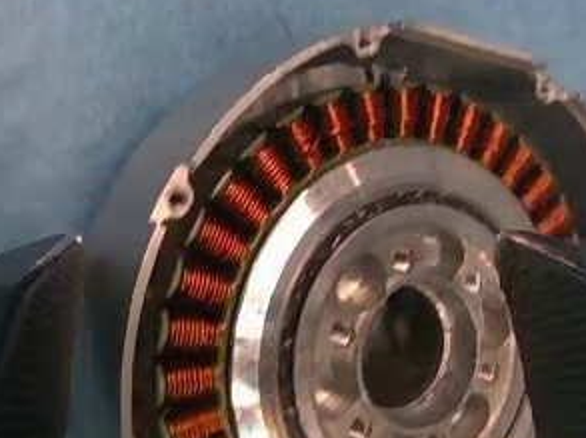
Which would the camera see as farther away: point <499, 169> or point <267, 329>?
Comparing how far point <499, 169> and point <267, 329> are from the camera, the farther is point <499, 169>.
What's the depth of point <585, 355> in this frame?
In this image, the depth of point <585, 355> is roughly 0.086m.
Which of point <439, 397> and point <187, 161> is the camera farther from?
Of point <439, 397> and point <187, 161>, the more distant from the viewpoint is point <439, 397>.
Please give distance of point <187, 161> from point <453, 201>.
The distance separating point <187, 161> and point <453, 201> is roughly 0.044m.
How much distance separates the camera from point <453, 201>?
Point <453, 201> sits 0.126m from the camera.
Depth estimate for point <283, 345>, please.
The range from the camera to point <283, 345> is 0.113m.
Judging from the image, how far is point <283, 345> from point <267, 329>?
The Euclidean distance from point <283, 345> to point <267, 329> measures 0.003m.
